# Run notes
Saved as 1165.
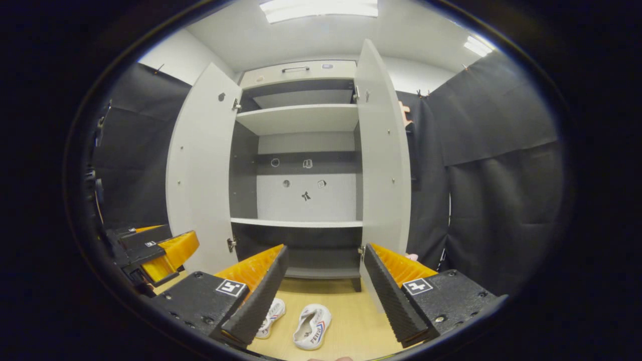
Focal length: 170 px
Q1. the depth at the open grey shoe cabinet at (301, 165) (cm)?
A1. 77.9 centimeters

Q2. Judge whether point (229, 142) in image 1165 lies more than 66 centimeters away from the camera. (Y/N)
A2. N

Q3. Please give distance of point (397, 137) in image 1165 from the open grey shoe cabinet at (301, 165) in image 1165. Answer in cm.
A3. 59.5 centimeters

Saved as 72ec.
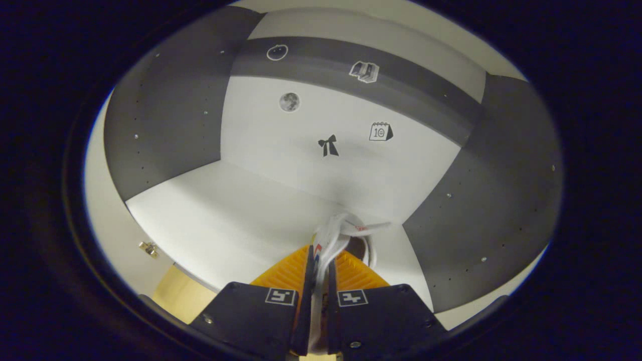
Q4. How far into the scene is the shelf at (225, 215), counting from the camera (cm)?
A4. 21.0 centimeters

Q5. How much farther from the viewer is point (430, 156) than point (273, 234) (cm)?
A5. 3.7 centimeters

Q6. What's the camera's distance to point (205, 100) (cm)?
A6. 20.5 centimeters

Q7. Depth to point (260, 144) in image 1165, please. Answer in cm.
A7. 79.3 centimeters

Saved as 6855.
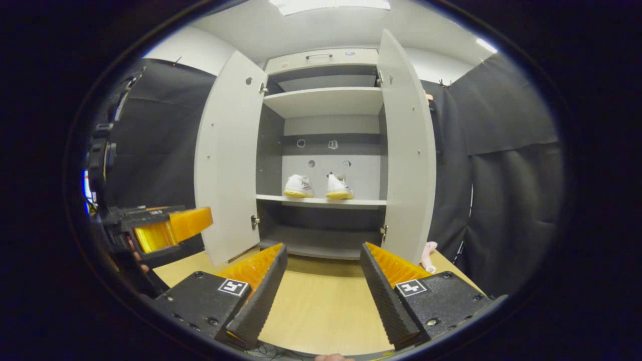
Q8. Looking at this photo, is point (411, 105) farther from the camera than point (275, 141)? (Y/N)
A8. N

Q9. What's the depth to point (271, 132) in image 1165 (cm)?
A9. 75.7 centimeters

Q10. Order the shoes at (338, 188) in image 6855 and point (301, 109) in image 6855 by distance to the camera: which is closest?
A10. the shoes at (338, 188) in image 6855

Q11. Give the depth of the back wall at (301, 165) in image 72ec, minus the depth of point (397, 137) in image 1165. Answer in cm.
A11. 9.7 centimeters

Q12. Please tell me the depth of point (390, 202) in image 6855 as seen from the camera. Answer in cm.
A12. 43.1 centimeters

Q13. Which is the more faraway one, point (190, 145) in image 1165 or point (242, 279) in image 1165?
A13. point (190, 145) in image 1165

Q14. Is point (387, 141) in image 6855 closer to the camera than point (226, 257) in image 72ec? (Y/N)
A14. N

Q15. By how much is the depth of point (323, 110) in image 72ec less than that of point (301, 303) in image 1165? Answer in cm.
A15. 14.9 centimeters

